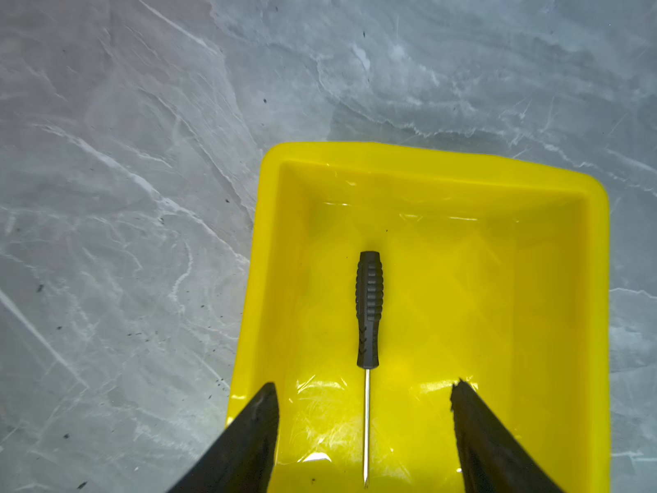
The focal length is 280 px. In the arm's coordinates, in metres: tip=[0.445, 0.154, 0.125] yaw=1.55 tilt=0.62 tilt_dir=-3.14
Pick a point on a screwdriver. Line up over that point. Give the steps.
Screwdriver: pixel (368, 307)
Spot straight below the gripper: (371, 347)
Gap right in the picture ≈ -0.002 m
Gap up in the picture ≈ 0.024 m
Picture right, in the arm's axes = (cos(yaw), sin(yaw)) = (cos(1.55), sin(1.55)) = (0.021, 1.000)
Picture up, in the arm's axes = (-sin(yaw), cos(yaw)) = (-1.000, 0.021)
Move = gap right × picture right + gap up × picture up = -0.002 × (0.021, 1.000) + 0.024 × (-1.000, 0.021) = (-0.024, -0.001) m
New position = tip + move = (0.445, 0.154) + (-0.024, -0.001) = (0.421, 0.153) m
Distance to move = √((-0.024)² + (-0.001)²) = 0.024 m
Lined up before the move (within 0.02 m)? 0.024 ≥ 0.02, so no
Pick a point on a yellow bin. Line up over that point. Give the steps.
Yellow bin: pixel (534, 179)
Spot straight below the gripper: (371, 347)
Gap right in the picture ≈ 0.083 m
Gap up in the picture ≈ 0.088 m
Picture right, in the arm's axes = (cos(yaw), sin(yaw)) = (cos(1.55), sin(1.55)) = (0.021, 1.000)
Picture up, in the arm's axes = (-sin(yaw), cos(yaw)) = (-1.000, 0.021)
Move = gap right × picture right + gap up × picture up = 0.083 × (0.021, 1.000) + 0.088 × (-1.000, 0.021) = (-0.086, 0.085) m
New position = tip + move = (0.445, 0.154) + (-0.086, 0.085) = (0.359, 0.239) m
Distance to move = √((-0.086)² + 0.085²) = 0.121 m
Lined up before the move (within 0.02 m)? 0.121 ≥ 0.02, so no
